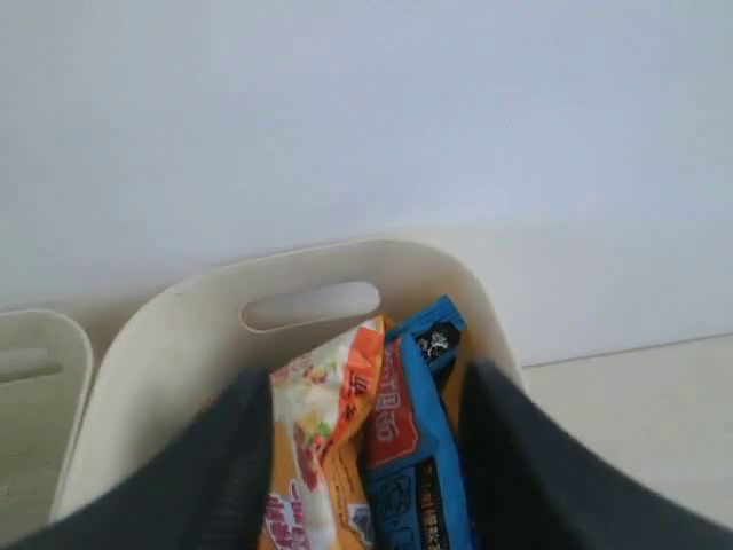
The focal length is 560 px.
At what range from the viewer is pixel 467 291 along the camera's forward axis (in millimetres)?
251

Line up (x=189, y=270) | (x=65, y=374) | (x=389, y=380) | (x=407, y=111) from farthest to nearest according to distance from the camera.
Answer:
1. (x=65, y=374)
2. (x=189, y=270)
3. (x=389, y=380)
4. (x=407, y=111)

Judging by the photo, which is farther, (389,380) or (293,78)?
(389,380)

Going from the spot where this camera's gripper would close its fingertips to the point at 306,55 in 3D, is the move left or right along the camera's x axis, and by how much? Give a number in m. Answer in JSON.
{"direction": "left", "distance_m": 0.020}

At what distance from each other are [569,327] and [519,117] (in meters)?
0.164

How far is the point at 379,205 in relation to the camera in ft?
0.840

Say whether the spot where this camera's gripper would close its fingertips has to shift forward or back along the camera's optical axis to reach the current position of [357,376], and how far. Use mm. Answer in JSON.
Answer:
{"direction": "forward", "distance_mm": 101}

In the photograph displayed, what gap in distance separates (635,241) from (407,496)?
0.169 metres

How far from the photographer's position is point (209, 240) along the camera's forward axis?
0.264 m

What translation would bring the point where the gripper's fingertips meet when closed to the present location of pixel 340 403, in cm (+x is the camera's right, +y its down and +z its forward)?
(-0.8, 2.5, 9.4)

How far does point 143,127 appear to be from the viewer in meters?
0.216

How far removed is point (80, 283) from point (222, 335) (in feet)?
0.239

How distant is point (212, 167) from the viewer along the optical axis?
0.233 metres

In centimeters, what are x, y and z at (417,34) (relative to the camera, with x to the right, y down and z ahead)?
(1.8, -7.5, 19.6)

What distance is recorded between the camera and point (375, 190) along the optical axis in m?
0.249

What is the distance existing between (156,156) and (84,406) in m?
0.110

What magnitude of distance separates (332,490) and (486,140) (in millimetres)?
147

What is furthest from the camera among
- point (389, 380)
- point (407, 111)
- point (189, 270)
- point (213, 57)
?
point (189, 270)

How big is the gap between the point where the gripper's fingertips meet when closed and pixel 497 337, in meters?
0.129

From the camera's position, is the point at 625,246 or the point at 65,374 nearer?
the point at 625,246

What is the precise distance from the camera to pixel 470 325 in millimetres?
256

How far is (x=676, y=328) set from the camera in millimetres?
349

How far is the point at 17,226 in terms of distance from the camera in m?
0.250

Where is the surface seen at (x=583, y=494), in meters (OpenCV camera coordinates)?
(0.027, 0.030, 0.071)

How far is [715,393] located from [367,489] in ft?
0.741

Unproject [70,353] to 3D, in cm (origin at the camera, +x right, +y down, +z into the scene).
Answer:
(-14.6, 5.0, 28.3)
